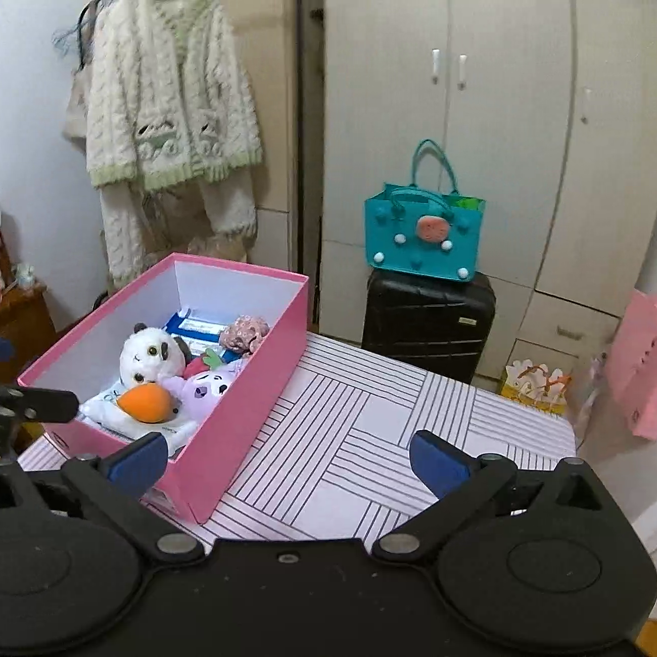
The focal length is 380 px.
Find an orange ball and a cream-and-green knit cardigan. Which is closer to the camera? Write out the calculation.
Orange ball: pixel (145, 402), depth: about 35.0 cm
Cream-and-green knit cardigan: pixel (171, 103), depth: about 84.6 cm
Depths: 35.0 < 84.6
Closer to the camera: orange ball
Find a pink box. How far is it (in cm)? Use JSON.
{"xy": [221, 290], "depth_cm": 51.0}
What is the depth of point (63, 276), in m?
1.419
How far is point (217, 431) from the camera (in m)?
0.295
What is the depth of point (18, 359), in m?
1.007
